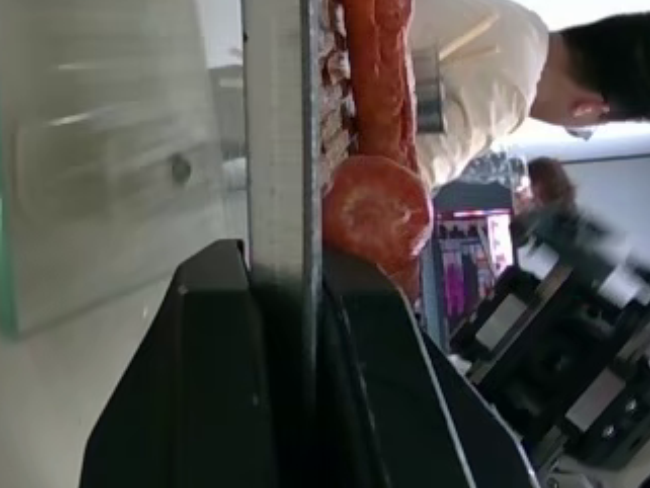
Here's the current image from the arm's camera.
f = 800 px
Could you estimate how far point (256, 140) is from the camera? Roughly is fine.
approximately 7 cm
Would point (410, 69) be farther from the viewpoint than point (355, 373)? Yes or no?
yes
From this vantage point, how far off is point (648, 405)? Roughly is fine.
approximately 25 cm
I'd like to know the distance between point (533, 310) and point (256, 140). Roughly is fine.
approximately 20 cm
